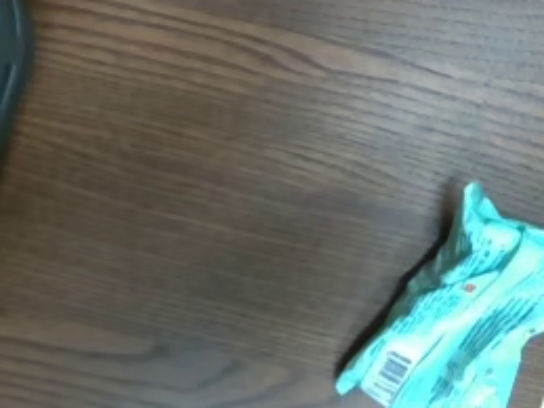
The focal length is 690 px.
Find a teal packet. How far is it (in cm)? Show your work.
Pixel: (507, 278)
Endpoints: (408, 284), (519, 354)
Span in the image = sqrt((519 - 408)**2 + (354 - 284)**2) = 131 px
Actual span ~ 6.1 cm
Distance from the camera = focal length * actual span / span in the image = 690 * 6.1 / 131 = 32.1 cm
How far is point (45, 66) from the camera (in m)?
0.33
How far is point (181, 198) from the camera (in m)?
0.33
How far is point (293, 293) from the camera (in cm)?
34.0
